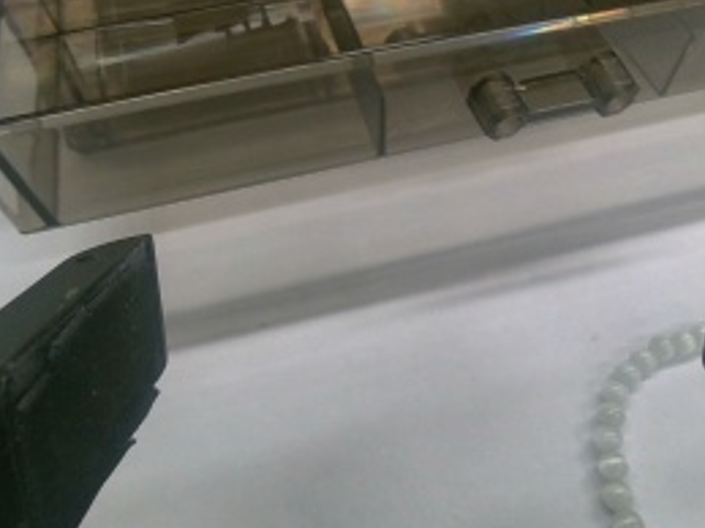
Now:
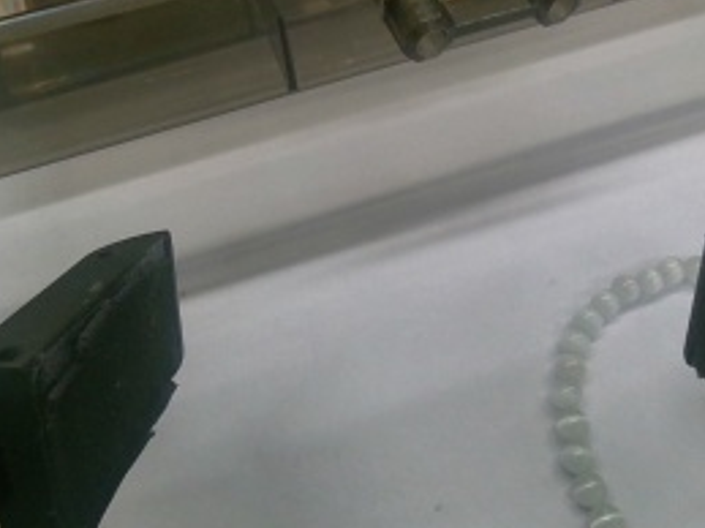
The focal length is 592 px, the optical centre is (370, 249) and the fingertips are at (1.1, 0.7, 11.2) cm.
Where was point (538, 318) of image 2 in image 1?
[582, 369]
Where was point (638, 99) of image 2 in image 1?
[676, 180]
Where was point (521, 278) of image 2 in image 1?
[566, 332]
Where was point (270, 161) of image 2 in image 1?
[343, 213]
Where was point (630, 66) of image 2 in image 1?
[668, 150]
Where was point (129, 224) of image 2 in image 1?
[216, 261]
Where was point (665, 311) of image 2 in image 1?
[697, 370]
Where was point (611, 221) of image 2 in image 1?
[649, 287]
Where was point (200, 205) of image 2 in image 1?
[278, 247]
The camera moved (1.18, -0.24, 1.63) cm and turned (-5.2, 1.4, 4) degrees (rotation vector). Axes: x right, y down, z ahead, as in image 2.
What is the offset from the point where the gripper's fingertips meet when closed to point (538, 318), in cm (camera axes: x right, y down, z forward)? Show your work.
In image 1: (582, 369)
Lens distortion: small
Corrected for the turn = (582, 369) rotated by (5.2, -1.4, -4) degrees = (569, 299)
Parallax in x = 569 - 538 = 31 px
Pixels from centre = 569 - 370 = 199 px
Depth = (focal length * move right - pixels from centre * move ahead) / parallax = (592 * 1.18 - 199 * 1.63) / 31 = (698.56 - 324.37) / 31 = 374.19 / 31 = 12.1 cm
Right of the camera = (x - centre x) * depth / focal length = (538 - 370) * 12.1 / 592 = 3.4 cm
Down from the camera = (y - centre y) * depth / focal length = (318 - 249) * 12.1 / 592 = 1.4 cm
From the fingertips = (right, down, depth) - fingertips = (3.4, 1.4, 12.1) - (1.1, 0.7, 11.2) = (2.3, 0.7, 0.9) cm
Would closing now pinch that exact spot? maybe
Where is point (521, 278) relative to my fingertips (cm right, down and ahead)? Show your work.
In image 1: (566, 332)
Lens distortion: small
Corrected for the turn = (566, 332) rotated by (5.2, -1.4, -4) degrees = (552, 264)
Parallax in x = 552 - 521 = 31 px
Pixels from centre = 552 - 370 = 182 px
Depth = (focal length * move right - pixels from centre * move ahead) / parallax = (592 * 1.18 - 182 * 1.63) / 31 = (698.56 - 296.66) / 31 = 401.9 / 31 = 13.0 cm
Right of the camera = (x - centre x) * depth / focal length = (521 - 370) * 13.0 / 592 = 3.3 cm
Down from the camera = (y - centre y) * depth / focal length = (278 - 249) * 13.0 / 592 = 0.6 cm
From the fingertips = (right, down, depth) - fingertips = (3.3, 0.6, 13.0) - (1.1, 0.7, 11.2) = (2.2, -0.1, 1.8) cm
Would closing now pinch that exact spot? no
